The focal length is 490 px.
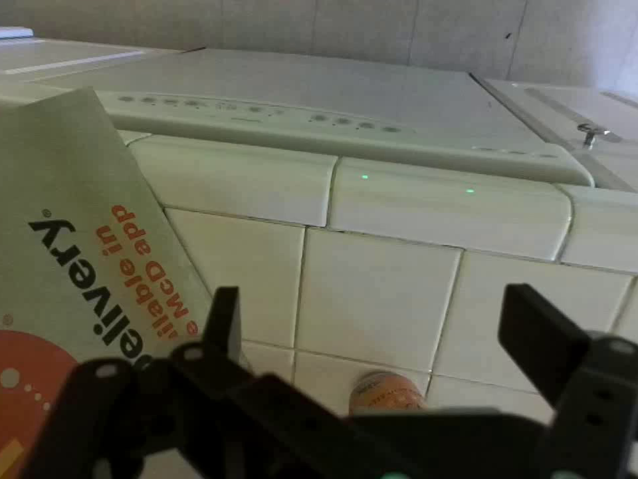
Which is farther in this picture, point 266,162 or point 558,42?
point 558,42

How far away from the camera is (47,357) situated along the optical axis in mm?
244

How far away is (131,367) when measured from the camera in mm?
108

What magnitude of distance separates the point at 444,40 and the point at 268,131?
85.2 cm

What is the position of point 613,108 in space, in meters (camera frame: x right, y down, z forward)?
(0.473, -0.212, 0.829)

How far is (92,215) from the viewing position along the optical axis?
297 mm

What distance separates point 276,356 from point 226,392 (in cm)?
32.7

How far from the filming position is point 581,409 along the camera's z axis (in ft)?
0.30

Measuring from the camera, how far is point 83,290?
0.900 feet

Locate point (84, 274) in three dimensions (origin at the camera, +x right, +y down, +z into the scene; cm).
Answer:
(-13.9, 2.1, 27.8)

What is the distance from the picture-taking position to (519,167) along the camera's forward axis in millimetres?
399

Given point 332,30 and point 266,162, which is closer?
point 266,162

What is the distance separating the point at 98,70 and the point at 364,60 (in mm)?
648

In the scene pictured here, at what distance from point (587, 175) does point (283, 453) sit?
0.39m

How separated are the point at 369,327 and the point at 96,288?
207 millimetres

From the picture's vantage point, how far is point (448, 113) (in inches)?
23.18

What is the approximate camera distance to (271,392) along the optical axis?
9.3 cm

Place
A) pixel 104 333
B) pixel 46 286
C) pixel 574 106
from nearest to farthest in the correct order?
pixel 46 286 → pixel 104 333 → pixel 574 106

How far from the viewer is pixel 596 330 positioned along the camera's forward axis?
0.36m

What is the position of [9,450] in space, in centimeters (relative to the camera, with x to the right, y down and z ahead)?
(-14.4, 9.8, 21.6)

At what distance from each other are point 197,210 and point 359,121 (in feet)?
0.68

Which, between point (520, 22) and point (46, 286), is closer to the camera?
point (46, 286)

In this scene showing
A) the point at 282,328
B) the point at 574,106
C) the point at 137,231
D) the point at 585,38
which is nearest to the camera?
the point at 137,231
